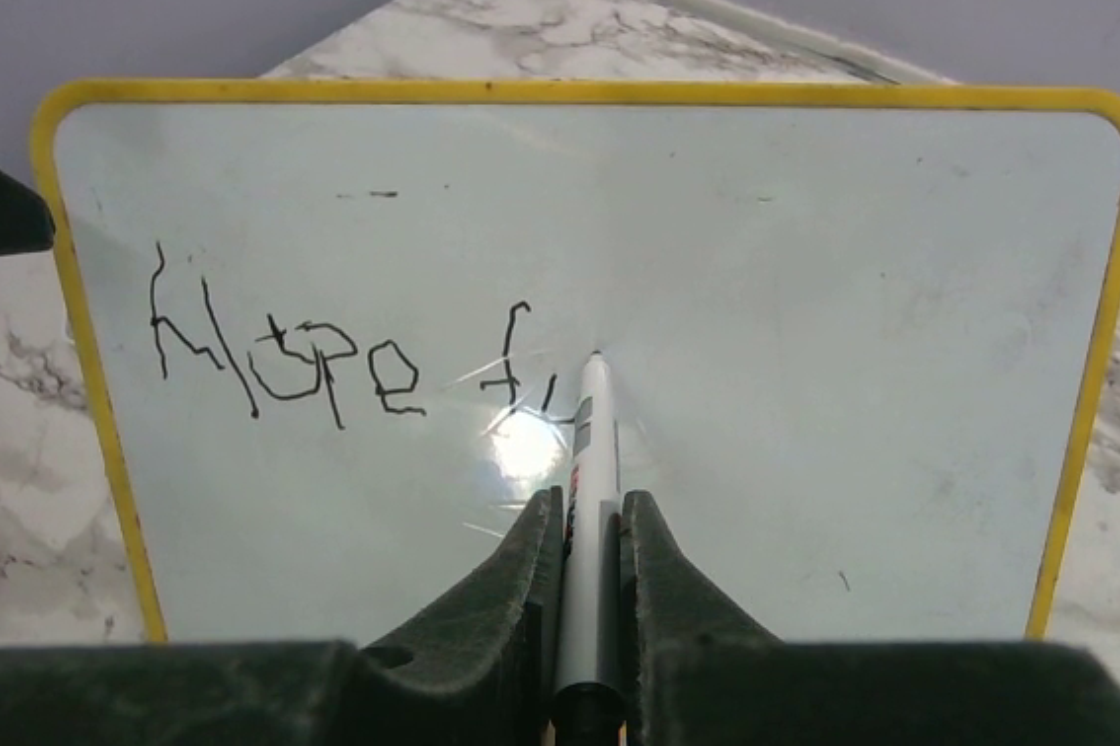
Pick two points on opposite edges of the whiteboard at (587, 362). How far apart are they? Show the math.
Real span ~ 30.0 cm
Edge pixels: (83, 362), (1103, 362)
Span in pixels = 1103 - 83 = 1020 px
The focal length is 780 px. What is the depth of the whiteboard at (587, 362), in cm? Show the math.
Distance = focal length * real span / span in pixels = 780 * 30.0 / 1020 = 22.9 cm
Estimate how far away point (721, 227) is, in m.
0.213
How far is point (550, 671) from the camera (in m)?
0.098
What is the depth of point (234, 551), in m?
0.248
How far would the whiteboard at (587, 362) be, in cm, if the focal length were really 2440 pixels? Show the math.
Distance = focal length * real span / span in pixels = 2440 * 30.0 / 1020 = 71.8 cm
